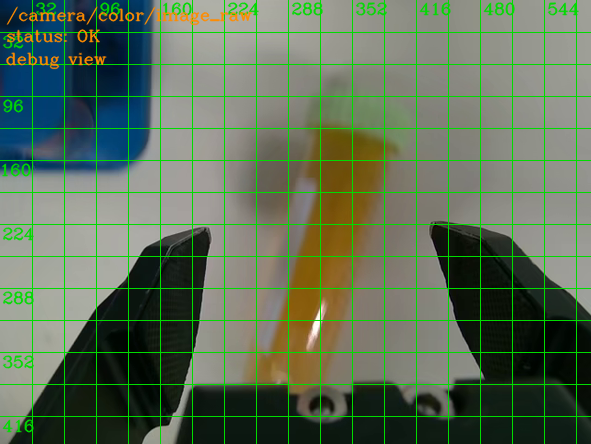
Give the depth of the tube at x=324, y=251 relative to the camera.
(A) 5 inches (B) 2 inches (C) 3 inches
A
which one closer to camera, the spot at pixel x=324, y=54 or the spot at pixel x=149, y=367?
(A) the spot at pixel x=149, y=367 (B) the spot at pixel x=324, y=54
A
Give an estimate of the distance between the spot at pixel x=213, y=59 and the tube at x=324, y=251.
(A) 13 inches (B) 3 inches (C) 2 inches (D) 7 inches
B
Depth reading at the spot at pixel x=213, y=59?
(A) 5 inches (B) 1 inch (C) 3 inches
A
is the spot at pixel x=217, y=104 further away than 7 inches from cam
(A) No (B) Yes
A
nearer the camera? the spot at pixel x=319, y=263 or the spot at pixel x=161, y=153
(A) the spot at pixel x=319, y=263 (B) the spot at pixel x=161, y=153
A
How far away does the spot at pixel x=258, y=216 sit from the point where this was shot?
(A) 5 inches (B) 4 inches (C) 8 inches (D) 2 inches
A
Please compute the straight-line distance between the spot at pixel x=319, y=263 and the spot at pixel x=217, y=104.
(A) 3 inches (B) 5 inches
A
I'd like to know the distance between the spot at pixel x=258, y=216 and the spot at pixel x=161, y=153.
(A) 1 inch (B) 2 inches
B
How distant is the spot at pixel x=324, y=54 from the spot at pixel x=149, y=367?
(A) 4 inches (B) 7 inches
A
